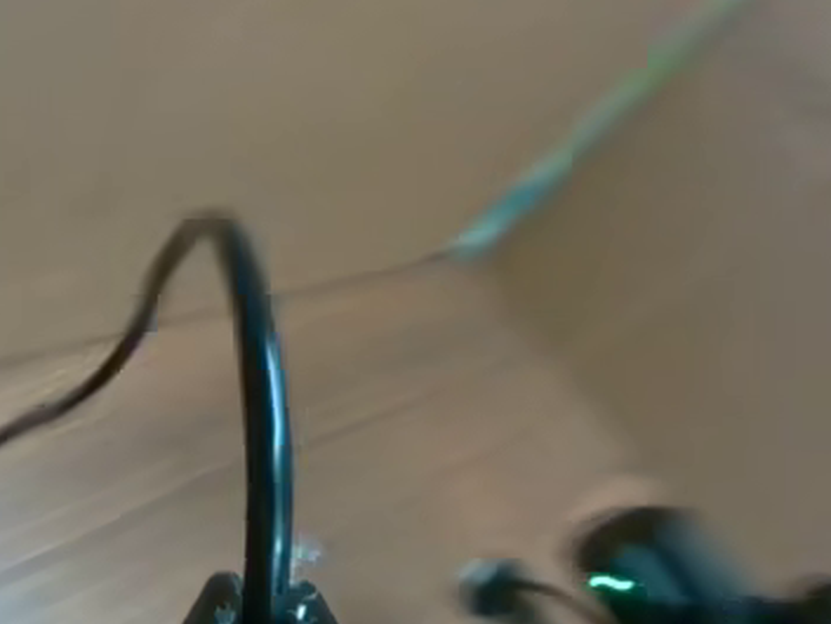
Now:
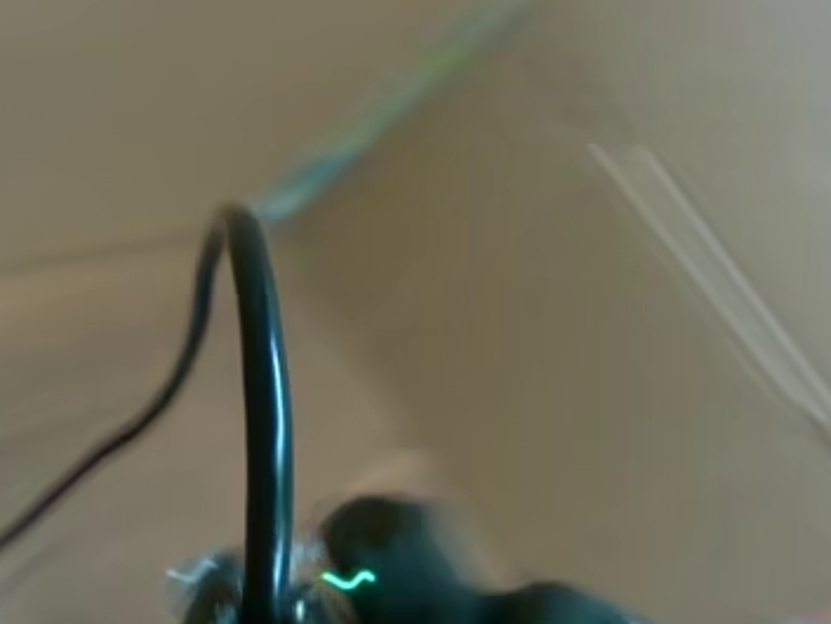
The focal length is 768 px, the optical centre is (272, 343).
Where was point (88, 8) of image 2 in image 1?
[318, 67]
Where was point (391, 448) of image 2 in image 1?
[613, 475]
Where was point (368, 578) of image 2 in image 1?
[634, 584]
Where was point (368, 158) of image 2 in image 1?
[568, 182]
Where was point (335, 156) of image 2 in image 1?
[533, 182]
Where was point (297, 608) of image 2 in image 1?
on the gripper
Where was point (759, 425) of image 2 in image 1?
out of view
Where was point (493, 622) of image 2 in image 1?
out of view
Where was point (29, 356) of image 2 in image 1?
hidden
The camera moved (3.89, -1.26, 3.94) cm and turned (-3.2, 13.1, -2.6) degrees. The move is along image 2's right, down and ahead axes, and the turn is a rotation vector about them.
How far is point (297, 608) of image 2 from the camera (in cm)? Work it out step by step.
Same point in image 1: it moves with the camera, so can't triangulate
Estimated depth ≈ 8.1 cm
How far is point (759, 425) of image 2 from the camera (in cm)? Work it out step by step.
Same point in image 1: out of view, so can't triangulate
Estimated depth ≈ 89.7 cm
